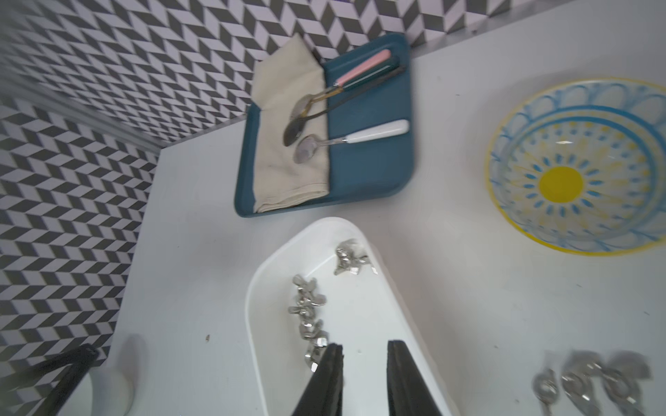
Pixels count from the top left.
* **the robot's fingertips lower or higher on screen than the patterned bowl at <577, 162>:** lower
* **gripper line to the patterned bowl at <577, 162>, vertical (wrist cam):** 3.7 cm up
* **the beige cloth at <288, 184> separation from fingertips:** 25.3 cm
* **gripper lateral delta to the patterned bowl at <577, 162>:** 19.1 cm to the right
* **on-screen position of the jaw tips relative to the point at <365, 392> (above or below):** above
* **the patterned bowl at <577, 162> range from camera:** 19.5 cm
